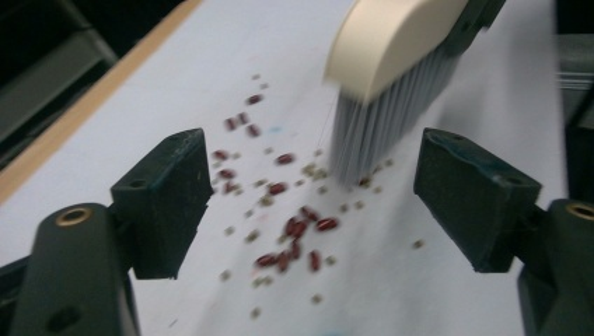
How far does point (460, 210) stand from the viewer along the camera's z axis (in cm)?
8.7

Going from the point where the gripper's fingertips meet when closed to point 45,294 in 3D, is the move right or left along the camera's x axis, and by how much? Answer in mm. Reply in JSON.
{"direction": "left", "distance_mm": 47}

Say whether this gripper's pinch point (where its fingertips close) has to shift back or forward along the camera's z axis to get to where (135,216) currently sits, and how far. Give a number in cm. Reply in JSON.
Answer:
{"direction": "back", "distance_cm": 3.4}

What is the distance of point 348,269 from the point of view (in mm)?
200

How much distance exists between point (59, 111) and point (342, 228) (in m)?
1.74

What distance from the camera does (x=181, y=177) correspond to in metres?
0.09

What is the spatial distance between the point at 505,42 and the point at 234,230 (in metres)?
0.31

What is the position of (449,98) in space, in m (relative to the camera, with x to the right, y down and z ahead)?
(0.135, -0.062, 0.269)

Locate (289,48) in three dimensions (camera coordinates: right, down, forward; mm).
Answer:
(-10, -150, 379)

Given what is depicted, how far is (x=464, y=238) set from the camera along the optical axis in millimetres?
87

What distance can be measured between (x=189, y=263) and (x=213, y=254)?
20 millimetres

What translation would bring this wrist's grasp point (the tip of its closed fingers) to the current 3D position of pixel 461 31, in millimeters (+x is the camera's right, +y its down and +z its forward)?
(83, -68, 52)

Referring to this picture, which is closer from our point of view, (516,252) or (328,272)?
(516,252)

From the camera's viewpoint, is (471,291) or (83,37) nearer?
(471,291)

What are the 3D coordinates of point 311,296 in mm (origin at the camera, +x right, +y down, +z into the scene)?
(9, 82, 196)

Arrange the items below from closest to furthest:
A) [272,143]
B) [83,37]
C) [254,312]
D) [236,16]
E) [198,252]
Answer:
1. [254,312]
2. [198,252]
3. [272,143]
4. [236,16]
5. [83,37]

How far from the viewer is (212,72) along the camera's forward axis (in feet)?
1.27

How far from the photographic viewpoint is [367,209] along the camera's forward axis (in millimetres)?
223

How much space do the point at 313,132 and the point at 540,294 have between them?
229mm

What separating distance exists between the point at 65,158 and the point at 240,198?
0.24 metres

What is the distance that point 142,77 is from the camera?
1.390 ft

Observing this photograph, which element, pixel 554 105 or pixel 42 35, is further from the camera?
pixel 42 35

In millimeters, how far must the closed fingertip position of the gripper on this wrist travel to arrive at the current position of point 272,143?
182

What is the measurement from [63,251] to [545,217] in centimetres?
10.5

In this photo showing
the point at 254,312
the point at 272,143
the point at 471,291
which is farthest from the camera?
the point at 272,143

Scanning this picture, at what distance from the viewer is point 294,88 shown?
1.076ft

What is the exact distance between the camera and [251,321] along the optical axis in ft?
0.64
